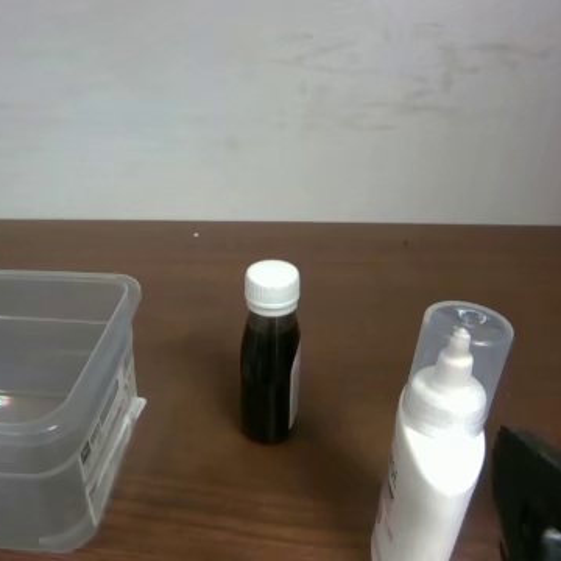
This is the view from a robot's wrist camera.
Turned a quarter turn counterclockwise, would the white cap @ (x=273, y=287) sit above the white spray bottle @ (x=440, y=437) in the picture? no
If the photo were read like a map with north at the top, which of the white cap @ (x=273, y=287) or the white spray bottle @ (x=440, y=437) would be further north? the white cap
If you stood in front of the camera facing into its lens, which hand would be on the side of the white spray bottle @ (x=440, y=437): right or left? left
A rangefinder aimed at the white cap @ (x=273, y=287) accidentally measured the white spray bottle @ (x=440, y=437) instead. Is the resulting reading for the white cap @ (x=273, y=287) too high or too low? too low
